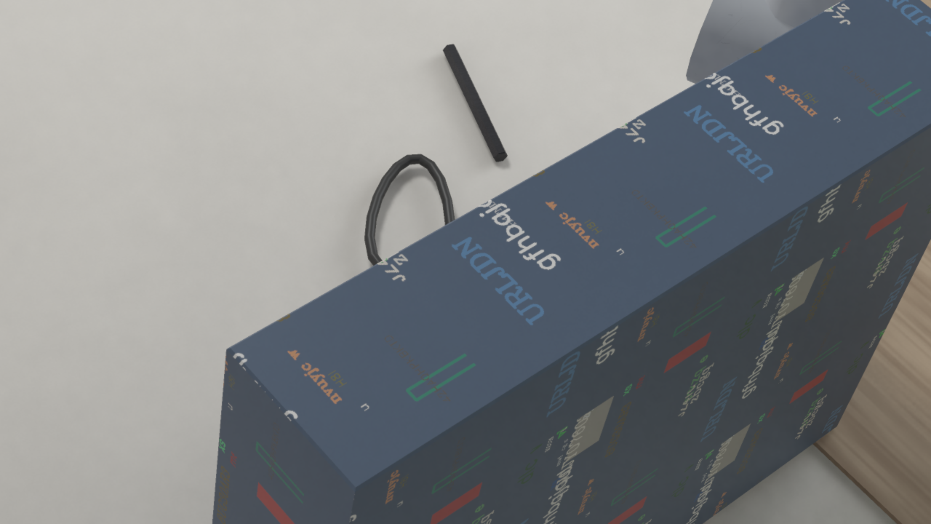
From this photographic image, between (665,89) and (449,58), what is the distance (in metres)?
0.105

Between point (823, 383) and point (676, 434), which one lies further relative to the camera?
point (823, 383)

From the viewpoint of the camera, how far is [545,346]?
56.7 centimetres

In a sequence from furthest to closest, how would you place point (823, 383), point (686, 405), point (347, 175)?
point (347, 175)
point (823, 383)
point (686, 405)

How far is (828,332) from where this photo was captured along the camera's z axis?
727mm

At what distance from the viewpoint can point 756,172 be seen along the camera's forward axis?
622mm

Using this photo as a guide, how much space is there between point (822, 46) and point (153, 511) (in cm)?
30.7

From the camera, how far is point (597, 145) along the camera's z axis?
62.0 centimetres

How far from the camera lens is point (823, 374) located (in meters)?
0.761

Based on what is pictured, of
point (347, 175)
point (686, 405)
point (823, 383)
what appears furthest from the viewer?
point (347, 175)

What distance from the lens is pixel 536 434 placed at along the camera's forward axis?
0.592m

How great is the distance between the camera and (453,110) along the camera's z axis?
0.918 metres

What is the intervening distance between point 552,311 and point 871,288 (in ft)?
0.639

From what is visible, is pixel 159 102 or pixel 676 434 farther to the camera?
pixel 159 102

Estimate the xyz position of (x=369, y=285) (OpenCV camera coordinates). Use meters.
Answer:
(-0.028, 0.007, 0.572)

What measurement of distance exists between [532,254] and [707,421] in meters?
0.142

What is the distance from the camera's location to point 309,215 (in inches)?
34.10

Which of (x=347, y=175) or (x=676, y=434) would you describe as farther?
(x=347, y=175)

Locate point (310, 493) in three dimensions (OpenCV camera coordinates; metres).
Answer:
(-0.043, 0.064, 0.552)

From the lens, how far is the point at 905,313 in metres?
0.875

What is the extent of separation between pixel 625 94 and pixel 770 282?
0.309 m

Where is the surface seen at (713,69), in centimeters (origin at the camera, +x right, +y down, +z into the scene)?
(9.5, -7.3, 76.0)

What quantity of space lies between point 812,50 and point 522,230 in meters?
0.134
